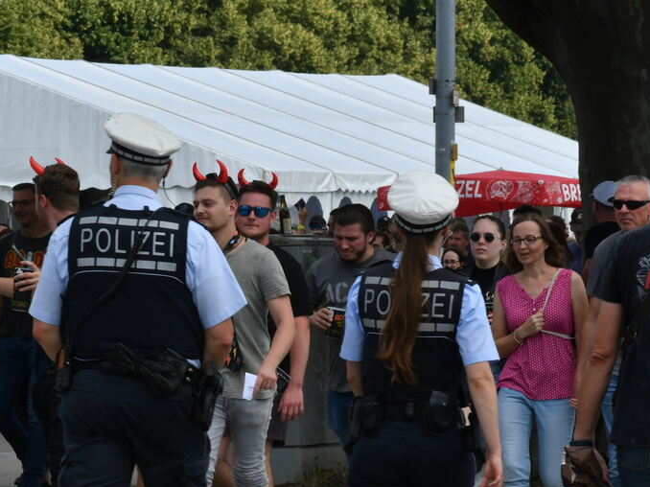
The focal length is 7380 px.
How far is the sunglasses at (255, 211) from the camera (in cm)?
3460.0
